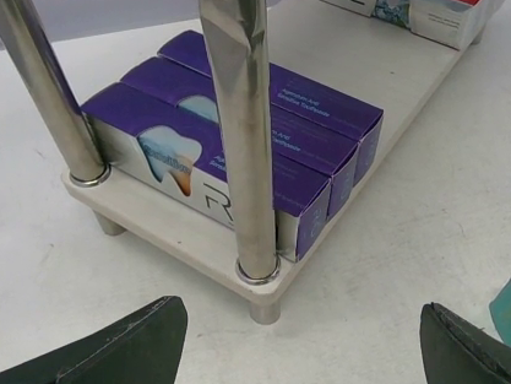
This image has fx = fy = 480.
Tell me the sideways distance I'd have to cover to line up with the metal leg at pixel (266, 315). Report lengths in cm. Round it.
left by 3 cm
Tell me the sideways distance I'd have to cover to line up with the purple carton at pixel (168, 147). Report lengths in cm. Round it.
left by 10 cm
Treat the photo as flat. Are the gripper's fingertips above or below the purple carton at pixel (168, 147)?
below
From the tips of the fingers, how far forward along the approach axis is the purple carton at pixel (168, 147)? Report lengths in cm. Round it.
18 cm
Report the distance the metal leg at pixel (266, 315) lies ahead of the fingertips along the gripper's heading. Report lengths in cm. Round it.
11 cm
